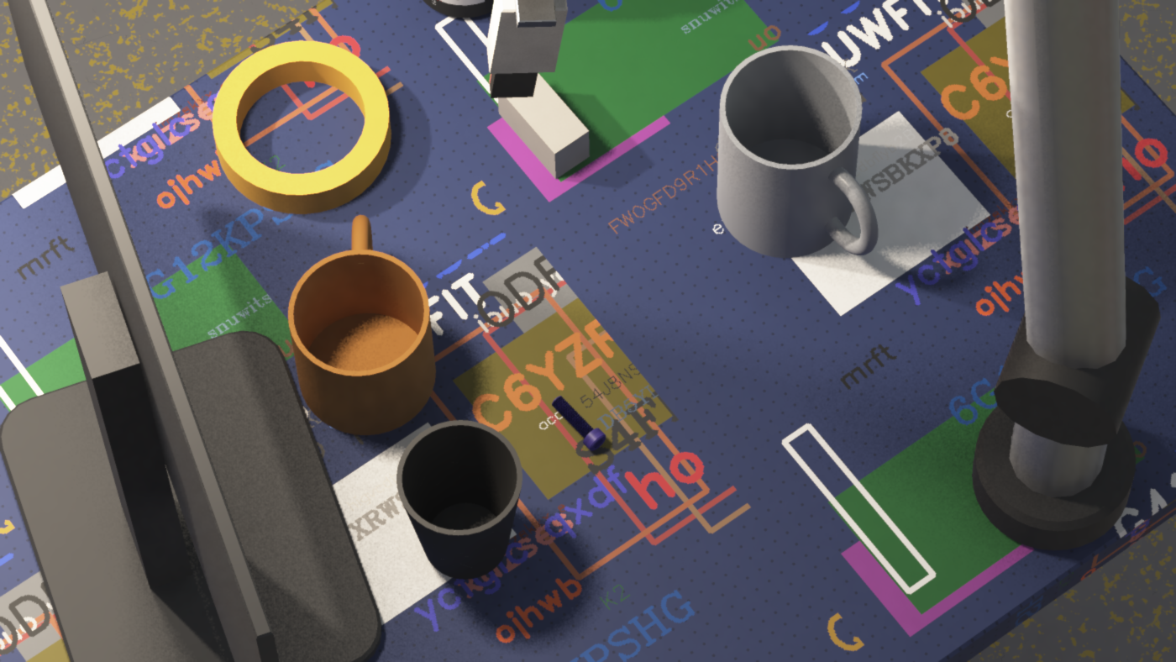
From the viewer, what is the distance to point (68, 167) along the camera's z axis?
2182mm

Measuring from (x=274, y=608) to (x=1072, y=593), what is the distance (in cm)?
84.4

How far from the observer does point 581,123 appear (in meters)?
2.40

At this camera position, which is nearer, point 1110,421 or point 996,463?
point 1110,421

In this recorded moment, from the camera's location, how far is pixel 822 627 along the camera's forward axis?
2295 millimetres

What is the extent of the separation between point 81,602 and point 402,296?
0.25 m

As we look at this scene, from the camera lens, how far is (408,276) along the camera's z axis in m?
2.31

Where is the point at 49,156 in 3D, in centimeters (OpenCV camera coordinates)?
(-40.8, -13.2, 312.6)

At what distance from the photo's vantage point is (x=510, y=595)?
2306mm

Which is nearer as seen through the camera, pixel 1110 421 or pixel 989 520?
pixel 1110 421

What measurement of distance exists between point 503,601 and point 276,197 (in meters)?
0.28

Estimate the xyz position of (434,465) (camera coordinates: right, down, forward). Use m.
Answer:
(-0.085, 0.075, 2.285)

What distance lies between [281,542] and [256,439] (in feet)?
0.21

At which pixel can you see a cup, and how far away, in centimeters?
[461,496], 232.1 centimeters

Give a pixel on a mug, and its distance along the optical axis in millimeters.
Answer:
[362,338], 2374 millimeters

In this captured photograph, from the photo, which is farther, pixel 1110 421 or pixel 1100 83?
pixel 1110 421

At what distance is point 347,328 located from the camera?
2.38 meters

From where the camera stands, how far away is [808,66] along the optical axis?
2350 millimetres

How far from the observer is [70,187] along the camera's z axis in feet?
7.39
